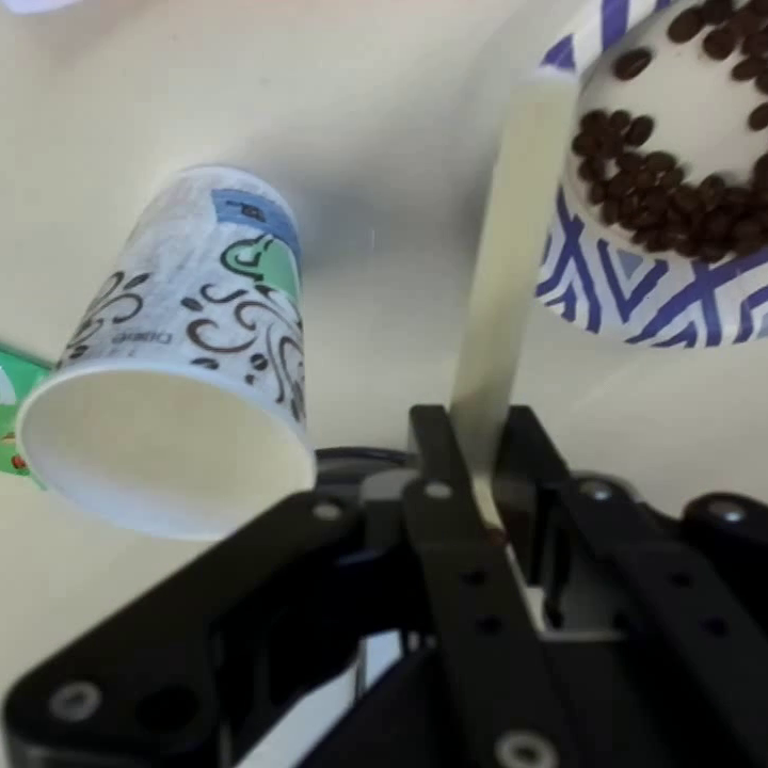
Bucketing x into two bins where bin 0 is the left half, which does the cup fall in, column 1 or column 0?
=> column 0
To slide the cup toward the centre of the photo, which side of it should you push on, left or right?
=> left
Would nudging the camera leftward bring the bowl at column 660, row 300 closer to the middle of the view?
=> no
